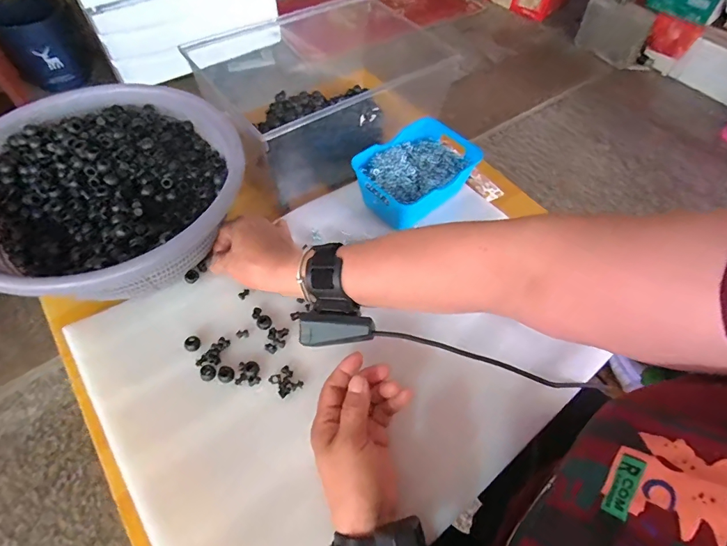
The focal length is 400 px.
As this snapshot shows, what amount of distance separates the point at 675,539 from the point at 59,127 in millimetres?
608

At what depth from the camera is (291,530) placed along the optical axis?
12.79 inches

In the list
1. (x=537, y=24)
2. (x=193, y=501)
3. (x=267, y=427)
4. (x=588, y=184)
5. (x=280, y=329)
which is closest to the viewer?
(x=193, y=501)

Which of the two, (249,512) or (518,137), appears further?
(518,137)

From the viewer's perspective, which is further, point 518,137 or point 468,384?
point 518,137

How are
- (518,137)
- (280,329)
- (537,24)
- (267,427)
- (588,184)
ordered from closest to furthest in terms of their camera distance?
(267,427), (280,329), (588,184), (518,137), (537,24)

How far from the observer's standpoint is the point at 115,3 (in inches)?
46.44

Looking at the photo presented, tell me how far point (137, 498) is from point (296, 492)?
0.414 feet

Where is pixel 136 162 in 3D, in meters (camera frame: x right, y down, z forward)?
(-0.248, -0.120, 0.440)

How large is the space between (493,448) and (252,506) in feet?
0.738

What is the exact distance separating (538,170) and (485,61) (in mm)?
621

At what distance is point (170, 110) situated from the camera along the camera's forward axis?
507 mm

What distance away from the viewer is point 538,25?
207.4 cm

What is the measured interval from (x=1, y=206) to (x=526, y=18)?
7.938 feet

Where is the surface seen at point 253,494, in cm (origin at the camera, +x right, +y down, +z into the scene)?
(-9.1, 18.3, 33.4)

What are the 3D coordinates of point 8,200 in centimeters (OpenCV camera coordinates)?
(-38.1, -7.7, 43.3)

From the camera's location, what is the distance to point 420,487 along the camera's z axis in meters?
0.359

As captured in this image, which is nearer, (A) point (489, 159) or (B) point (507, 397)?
(B) point (507, 397)

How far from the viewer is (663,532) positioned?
0.178 m

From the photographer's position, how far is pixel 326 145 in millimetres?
576

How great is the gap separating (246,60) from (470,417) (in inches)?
65.10

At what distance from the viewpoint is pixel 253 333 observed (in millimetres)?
430

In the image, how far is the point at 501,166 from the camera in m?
1.418
